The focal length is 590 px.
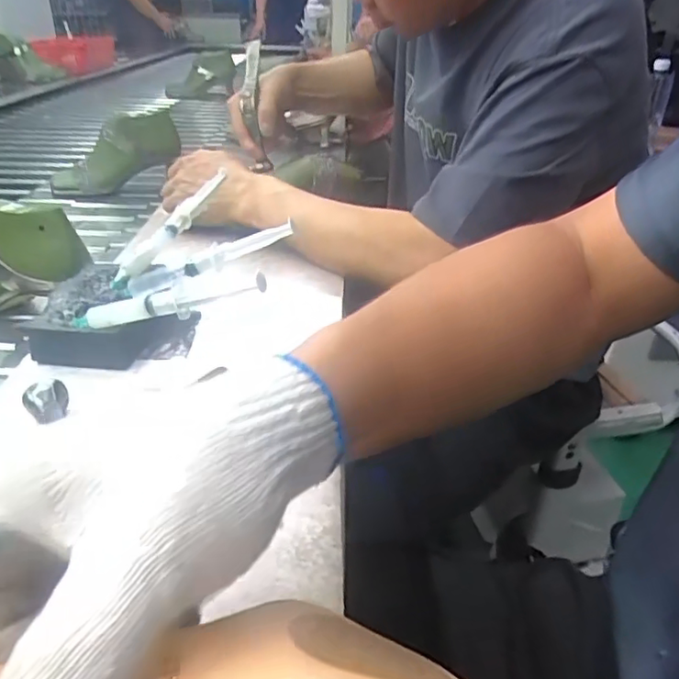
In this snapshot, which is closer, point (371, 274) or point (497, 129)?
point (497, 129)

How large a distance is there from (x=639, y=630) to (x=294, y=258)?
1.457 ft

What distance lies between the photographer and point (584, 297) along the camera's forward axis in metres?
0.343

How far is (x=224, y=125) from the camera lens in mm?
1687

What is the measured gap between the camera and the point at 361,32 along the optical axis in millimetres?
2418

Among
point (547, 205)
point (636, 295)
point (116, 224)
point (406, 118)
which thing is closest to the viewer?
point (636, 295)

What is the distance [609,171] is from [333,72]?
0.433 metres

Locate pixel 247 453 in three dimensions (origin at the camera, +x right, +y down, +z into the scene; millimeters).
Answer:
(-31, 38, 200)

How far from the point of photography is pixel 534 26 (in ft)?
1.794

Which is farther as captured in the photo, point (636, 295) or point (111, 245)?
point (111, 245)

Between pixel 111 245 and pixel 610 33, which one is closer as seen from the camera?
pixel 610 33

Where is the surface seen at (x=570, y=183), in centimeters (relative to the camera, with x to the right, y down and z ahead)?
(23.2, -15.6, 59.6)

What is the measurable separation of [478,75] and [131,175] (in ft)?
2.217

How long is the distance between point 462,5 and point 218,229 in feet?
1.167

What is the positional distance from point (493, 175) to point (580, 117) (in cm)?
9.3

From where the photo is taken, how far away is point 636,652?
0.328 m

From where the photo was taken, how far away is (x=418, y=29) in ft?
2.046

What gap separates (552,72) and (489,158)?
0.292 ft

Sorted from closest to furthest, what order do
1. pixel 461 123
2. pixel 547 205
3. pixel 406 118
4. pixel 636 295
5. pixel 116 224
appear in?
pixel 636 295, pixel 547 205, pixel 461 123, pixel 406 118, pixel 116 224

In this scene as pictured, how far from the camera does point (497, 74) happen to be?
0.574 m

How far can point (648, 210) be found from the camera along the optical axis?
0.992ft

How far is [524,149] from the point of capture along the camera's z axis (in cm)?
55.4

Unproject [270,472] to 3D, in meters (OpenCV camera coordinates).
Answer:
(-0.024, 0.045, 0.203)
